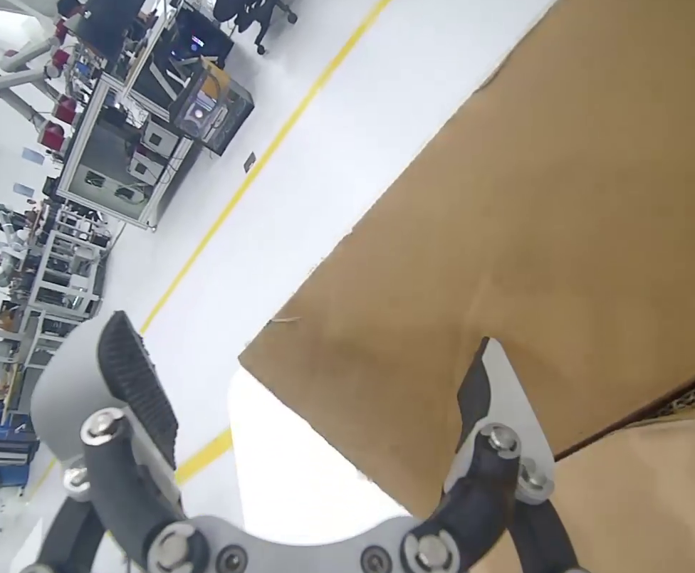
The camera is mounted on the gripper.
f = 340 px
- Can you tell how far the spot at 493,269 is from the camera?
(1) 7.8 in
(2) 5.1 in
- 2
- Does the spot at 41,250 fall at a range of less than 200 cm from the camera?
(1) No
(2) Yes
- 1
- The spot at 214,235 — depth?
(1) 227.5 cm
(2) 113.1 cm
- 1
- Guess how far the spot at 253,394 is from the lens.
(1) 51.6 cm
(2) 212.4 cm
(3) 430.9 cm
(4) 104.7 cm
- 1
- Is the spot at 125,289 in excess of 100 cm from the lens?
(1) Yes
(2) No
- 1
